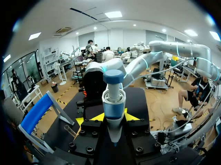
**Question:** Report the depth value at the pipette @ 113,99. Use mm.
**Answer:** 74 mm

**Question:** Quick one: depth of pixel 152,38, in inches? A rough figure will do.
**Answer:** 150 in

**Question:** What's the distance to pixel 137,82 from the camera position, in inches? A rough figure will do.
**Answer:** 95 in

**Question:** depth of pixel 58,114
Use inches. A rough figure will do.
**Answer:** 16 in

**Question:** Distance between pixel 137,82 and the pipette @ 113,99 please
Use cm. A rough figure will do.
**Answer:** 249 cm

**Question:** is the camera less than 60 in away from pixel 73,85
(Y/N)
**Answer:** N

